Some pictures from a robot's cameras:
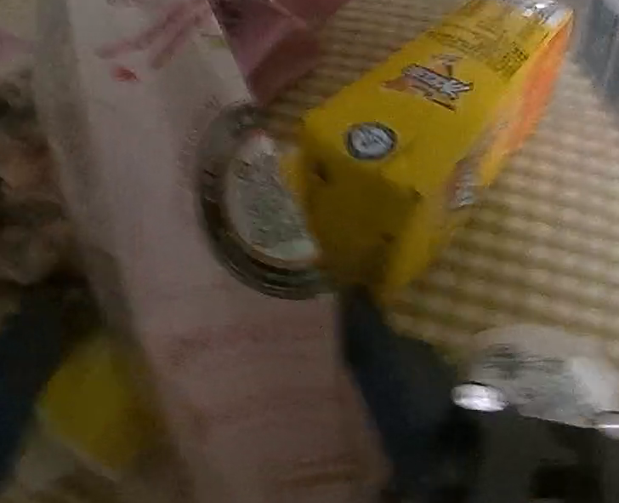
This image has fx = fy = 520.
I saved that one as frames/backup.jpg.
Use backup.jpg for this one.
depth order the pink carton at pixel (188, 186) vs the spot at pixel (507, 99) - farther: The spot at pixel (507, 99).
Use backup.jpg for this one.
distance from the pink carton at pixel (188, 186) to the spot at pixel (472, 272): 0.13 metres.
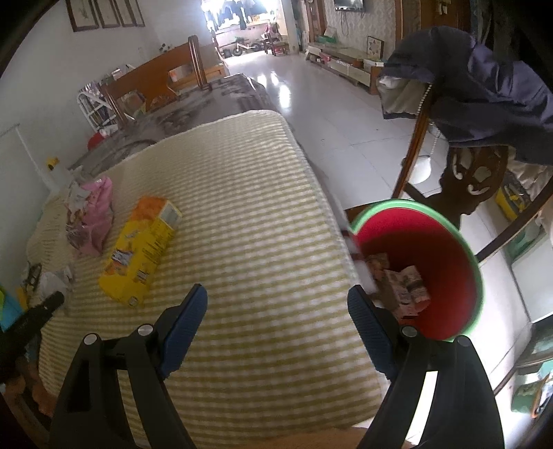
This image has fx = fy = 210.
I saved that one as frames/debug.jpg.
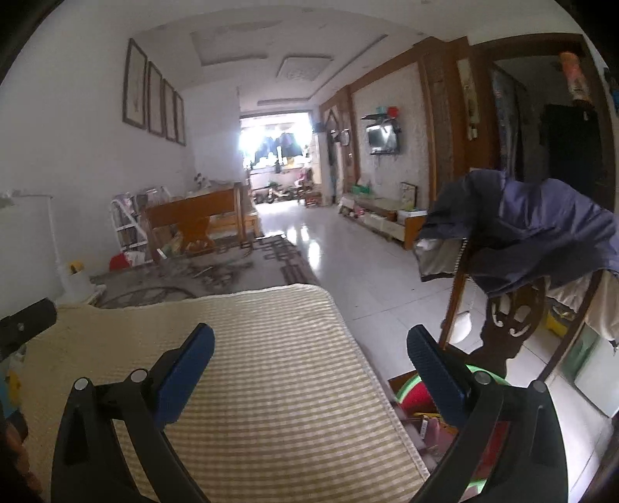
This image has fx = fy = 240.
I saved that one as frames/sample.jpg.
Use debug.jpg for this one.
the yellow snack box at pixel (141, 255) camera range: 0.19 metres.
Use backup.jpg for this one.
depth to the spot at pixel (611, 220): 0.20 metres.
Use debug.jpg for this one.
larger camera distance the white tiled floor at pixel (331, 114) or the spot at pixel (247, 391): The white tiled floor at pixel (331, 114).
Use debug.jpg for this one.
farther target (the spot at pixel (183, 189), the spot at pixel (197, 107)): The spot at pixel (197, 107).
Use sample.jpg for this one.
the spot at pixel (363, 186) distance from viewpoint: 3.82 metres.
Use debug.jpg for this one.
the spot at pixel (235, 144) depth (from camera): 0.32 metres.
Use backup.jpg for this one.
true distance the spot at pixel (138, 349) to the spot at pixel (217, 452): 0.03 metres.
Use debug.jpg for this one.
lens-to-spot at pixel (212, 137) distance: 0.35 metres.
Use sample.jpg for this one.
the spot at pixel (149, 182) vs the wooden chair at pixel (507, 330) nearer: The wooden chair at pixel (507, 330).
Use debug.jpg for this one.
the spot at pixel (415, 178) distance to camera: 0.56 metres.
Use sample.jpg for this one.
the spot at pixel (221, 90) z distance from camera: 2.88 metres.
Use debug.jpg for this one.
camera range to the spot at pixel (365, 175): 1.25 metres.
